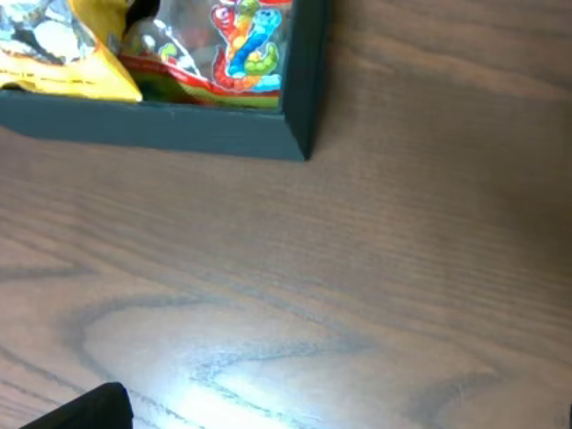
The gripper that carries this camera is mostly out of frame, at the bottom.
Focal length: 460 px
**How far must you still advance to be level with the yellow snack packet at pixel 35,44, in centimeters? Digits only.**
19.2

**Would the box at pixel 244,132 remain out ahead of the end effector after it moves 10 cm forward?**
Yes

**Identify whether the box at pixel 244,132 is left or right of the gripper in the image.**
left

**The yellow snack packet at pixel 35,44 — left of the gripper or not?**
Yes

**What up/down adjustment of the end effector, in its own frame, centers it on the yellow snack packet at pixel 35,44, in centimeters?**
up 7.1

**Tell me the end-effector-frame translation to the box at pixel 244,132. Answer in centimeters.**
left 5.7, up 2.5, forward 18.6

